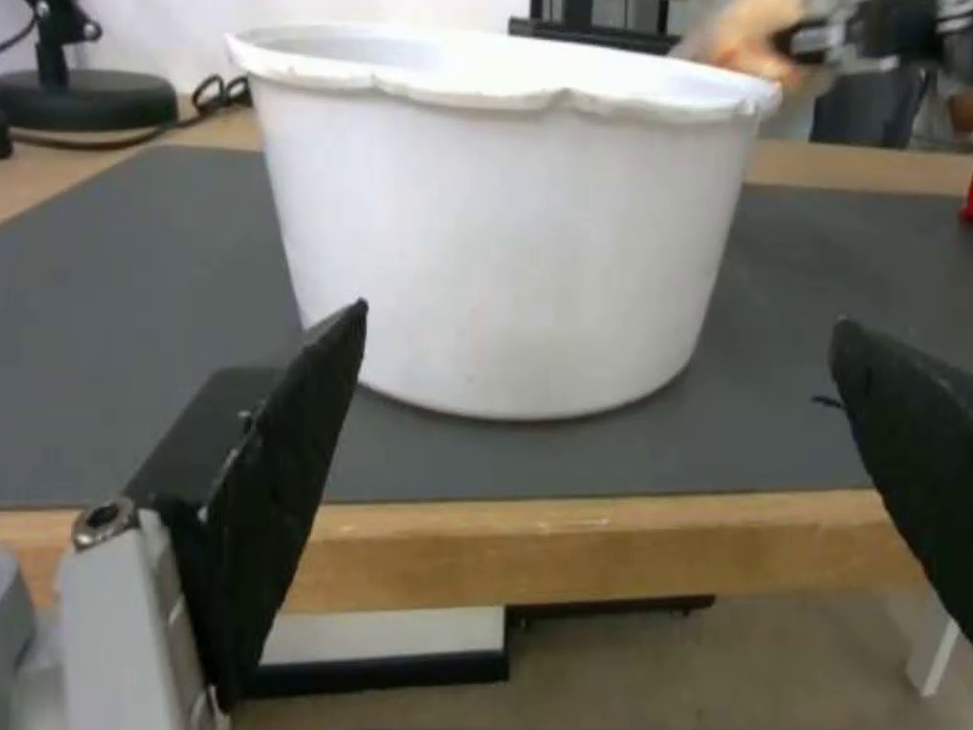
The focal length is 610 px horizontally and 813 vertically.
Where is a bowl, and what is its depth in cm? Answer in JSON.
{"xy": [500, 223], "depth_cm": 19.0}
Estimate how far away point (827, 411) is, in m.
0.258
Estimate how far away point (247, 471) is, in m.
0.084
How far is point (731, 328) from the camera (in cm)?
31.0
